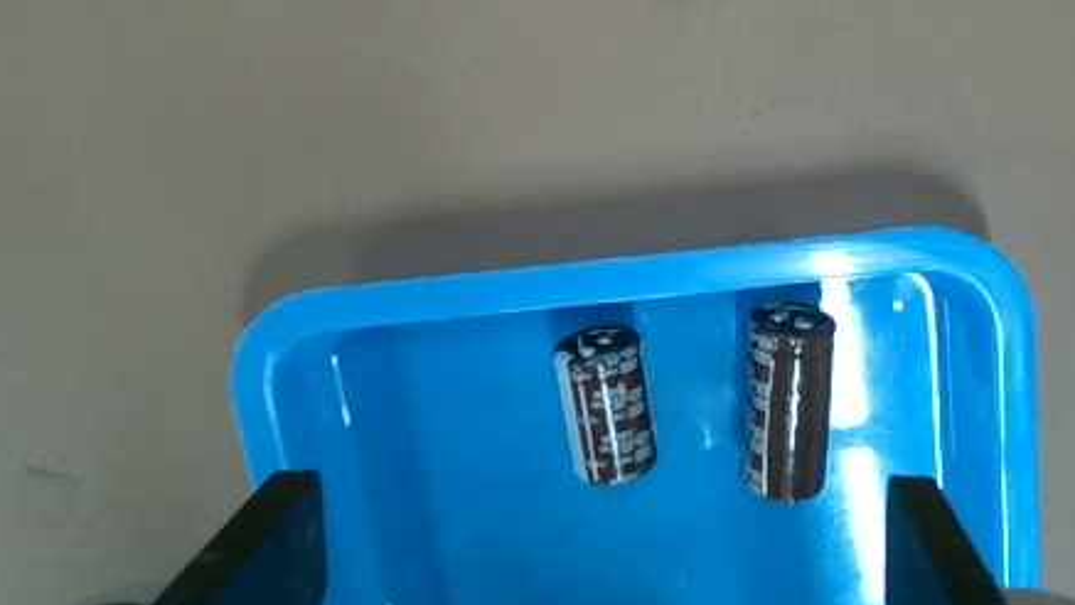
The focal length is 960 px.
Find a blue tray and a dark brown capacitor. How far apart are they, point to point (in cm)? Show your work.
Blue tray: at (517, 603), depth ≈ 36.6 cm
Dark brown capacitor: at (790, 333), depth ≈ 31.0 cm
Offset in the image plane ≈ 15.1 cm
Depth offset = 36.6 - 31.0 = 5.6 cm
Total distance = sqrt(offset in the image plane^2 + depth offset^2) = sqrt(15.1^2 + 5.6^2) = 16.1 cm
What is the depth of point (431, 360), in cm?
34.3
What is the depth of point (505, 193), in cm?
32.9
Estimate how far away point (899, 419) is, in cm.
34.6
